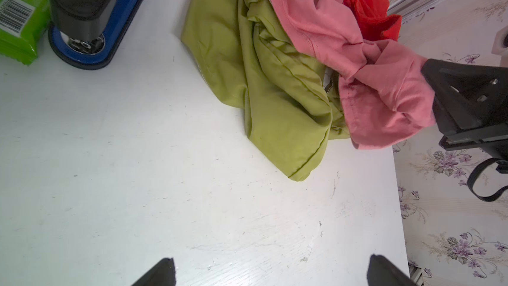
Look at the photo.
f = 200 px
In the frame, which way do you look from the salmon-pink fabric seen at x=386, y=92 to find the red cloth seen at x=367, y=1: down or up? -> up
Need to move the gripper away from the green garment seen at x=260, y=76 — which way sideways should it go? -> right
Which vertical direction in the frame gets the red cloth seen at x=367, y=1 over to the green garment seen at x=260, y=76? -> down
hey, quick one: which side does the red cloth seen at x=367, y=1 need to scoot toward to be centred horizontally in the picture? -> left
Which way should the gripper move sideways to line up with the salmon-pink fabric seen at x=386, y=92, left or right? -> right
